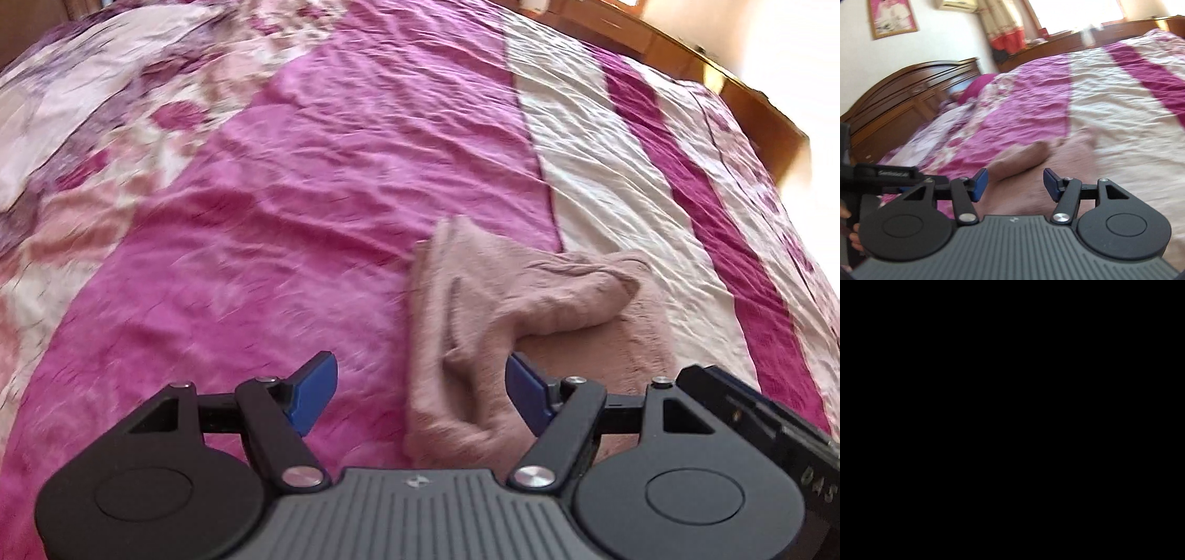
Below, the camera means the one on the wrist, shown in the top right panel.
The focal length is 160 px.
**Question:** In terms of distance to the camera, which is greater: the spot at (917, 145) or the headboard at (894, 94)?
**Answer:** The headboard at (894, 94) is the more distant one.

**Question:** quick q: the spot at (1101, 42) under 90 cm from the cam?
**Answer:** no

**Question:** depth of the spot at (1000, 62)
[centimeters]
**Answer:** 242.6 cm, roughly.

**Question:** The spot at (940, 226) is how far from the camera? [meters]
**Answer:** Somewhere near 0.048 m.

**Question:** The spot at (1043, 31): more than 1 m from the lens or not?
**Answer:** yes

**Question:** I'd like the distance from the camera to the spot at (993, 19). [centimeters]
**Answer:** Estimated at 215.9 cm.

